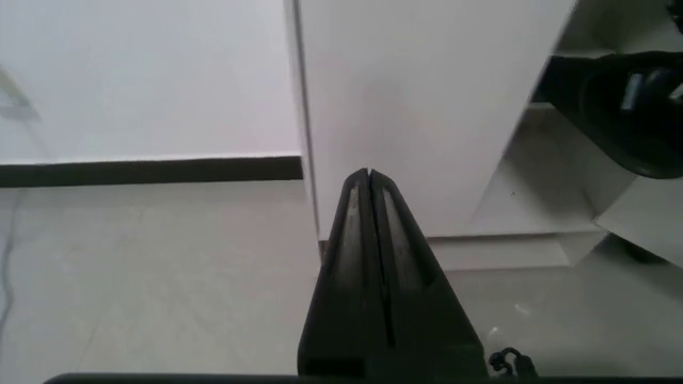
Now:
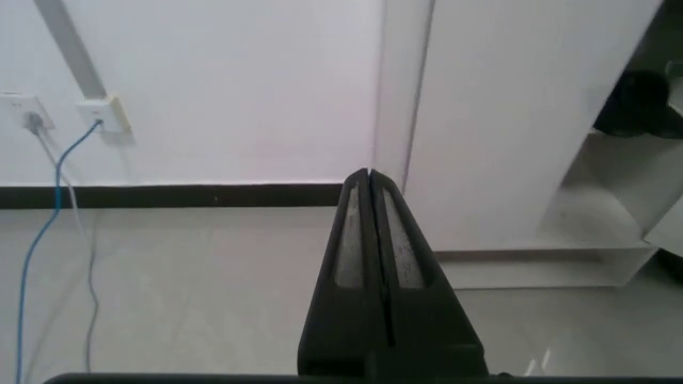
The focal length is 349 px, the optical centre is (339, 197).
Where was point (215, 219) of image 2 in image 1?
[144, 198]
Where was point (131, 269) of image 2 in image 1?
[50, 256]
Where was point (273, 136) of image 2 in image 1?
[191, 107]
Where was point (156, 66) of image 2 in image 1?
[33, 28]
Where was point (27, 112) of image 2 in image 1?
out of view
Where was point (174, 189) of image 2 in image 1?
[94, 167]
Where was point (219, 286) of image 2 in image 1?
[142, 273]
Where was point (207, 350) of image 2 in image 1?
[124, 343]
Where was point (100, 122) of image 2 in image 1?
out of view
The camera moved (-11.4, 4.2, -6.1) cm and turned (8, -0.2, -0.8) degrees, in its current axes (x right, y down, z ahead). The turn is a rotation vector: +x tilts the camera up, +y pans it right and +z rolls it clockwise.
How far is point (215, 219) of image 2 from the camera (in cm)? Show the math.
In image 1: (144, 198)
Lens distortion: small
Corrected for the turn = (144, 198) rotated by (-8, 0.2, 0.8) degrees = (143, 244)
Parallax in x = 143 - 215 = -72 px
Pixels from centre = 143 - 339 = -196 px
Depth = (focal length * move right - pixels from centre * move ahead) / parallax = (349 * (-11.4) - (-196) * (-6.1)) / (-72) = (-3978.6 - 1195.6) / (-72) = -5174.2 / (-72) = 71.9 cm
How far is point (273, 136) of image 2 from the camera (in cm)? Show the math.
In image 1: (191, 107)
Lens distortion: small
Corrected for the turn = (191, 107) rotated by (-8, 0.2, 0.8) degrees = (197, 156)
Parallax in x = 197 - 273 = -76 px
Pixels from centre = 197 - 339 = -142 px
Depth = (focal length * move right - pixels from centre * move ahead) / parallax = (349 * (-11.4) - (-142) * (-6.1)) / (-76) = (-3978.6 - 866.2) / (-76) = -4844.8 / (-76) = 63.7 cm
